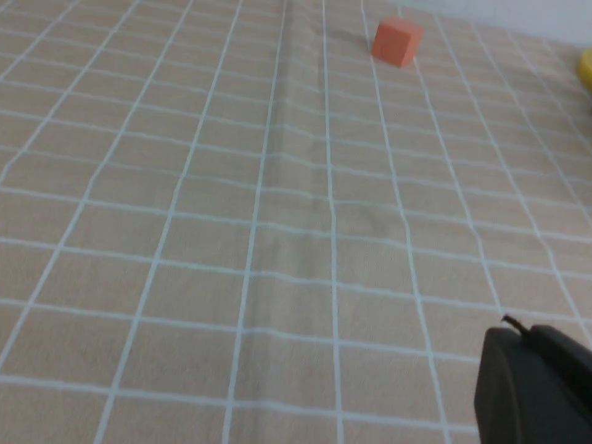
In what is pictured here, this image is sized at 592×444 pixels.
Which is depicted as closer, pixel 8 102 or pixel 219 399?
pixel 219 399

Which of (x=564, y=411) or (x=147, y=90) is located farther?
(x=147, y=90)

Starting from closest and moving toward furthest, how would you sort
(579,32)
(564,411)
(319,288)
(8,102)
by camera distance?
1. (564,411)
2. (319,288)
3. (8,102)
4. (579,32)

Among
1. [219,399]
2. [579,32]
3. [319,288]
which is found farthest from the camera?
[579,32]

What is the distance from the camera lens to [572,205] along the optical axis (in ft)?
1.379

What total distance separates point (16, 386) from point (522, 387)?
0.209 meters

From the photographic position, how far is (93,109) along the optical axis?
404mm

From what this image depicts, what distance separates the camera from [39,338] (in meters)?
0.248

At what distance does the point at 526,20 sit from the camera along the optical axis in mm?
729

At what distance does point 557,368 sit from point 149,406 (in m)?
0.180

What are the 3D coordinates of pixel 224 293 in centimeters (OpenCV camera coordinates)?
(-3.7, 3.7, 28.8)

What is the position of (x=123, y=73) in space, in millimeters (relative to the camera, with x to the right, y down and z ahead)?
(-141, -121, 458)

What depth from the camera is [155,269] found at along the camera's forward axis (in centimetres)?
29.2

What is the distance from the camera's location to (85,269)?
11.16 inches

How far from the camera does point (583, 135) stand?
20.50 inches

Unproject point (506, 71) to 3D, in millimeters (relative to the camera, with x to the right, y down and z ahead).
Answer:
(235, -168, 624)

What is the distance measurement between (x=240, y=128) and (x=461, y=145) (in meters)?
0.185

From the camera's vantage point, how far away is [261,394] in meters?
0.247

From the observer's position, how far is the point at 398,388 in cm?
26.2

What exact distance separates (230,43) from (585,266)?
1.228 ft

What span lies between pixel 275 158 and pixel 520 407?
322 millimetres

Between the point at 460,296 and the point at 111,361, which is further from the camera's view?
the point at 460,296

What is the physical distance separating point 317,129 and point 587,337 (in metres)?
0.239
